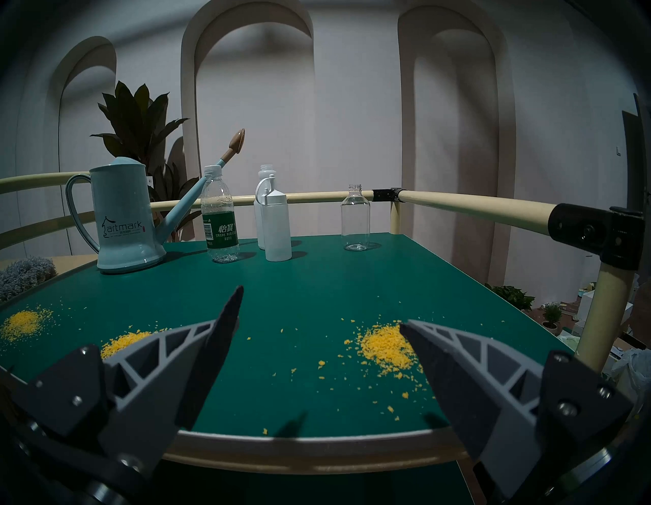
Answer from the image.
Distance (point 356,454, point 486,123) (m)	2.09
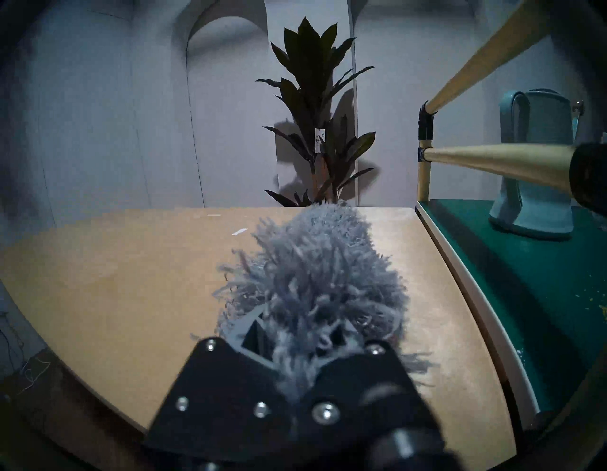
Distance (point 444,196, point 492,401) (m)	1.56
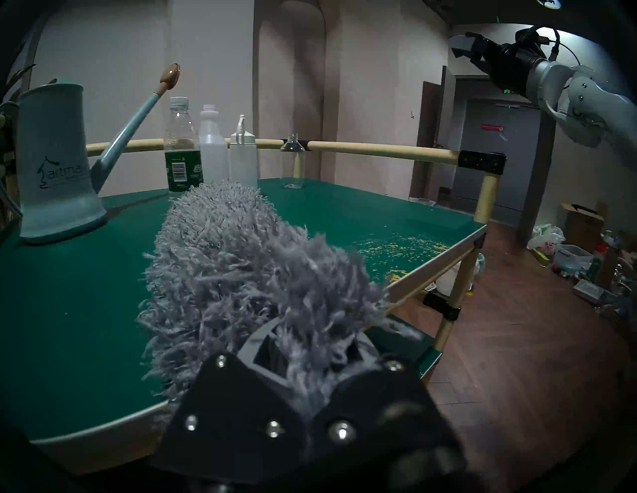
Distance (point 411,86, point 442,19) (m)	1.60
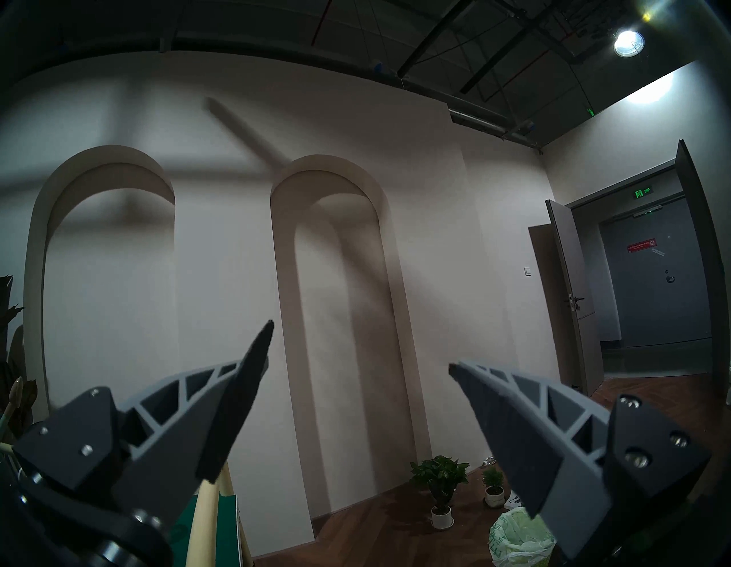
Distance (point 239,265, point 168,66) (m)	1.43
